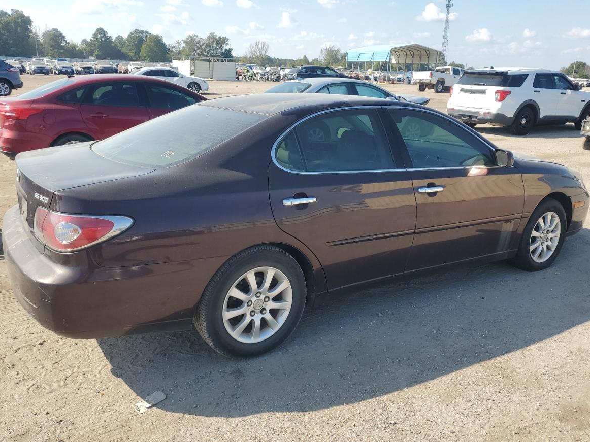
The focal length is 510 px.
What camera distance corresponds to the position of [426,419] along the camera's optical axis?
2775 millimetres

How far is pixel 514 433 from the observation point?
2685 millimetres

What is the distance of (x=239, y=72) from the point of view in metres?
57.2

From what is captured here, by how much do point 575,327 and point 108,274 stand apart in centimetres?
338

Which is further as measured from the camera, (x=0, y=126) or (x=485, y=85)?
(x=485, y=85)

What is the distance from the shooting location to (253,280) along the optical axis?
314 centimetres

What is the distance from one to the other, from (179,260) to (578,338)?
2916 mm

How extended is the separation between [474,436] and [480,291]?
1957mm

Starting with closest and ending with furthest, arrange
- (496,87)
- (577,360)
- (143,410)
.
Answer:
(143,410)
(577,360)
(496,87)

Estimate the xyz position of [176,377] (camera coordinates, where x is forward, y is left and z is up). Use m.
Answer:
(3.11, 0.73, -0.96)

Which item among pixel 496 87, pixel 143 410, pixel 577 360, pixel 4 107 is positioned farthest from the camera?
pixel 496 87

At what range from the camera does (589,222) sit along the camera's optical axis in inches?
256

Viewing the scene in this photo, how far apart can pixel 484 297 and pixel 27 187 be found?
3.57 meters

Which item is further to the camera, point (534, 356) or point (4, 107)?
point (4, 107)

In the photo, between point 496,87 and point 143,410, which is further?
point 496,87

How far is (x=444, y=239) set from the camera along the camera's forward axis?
403 cm

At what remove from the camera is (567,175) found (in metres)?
4.88

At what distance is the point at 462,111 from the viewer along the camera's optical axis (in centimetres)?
1410

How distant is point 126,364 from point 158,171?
1.26 m

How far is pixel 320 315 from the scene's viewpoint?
3941 mm

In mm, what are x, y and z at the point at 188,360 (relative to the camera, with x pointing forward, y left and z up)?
(3290, 691, -908)

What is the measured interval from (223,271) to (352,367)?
3.44 ft

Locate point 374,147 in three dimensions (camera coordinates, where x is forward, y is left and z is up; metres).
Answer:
(3.76, -0.59, 0.54)
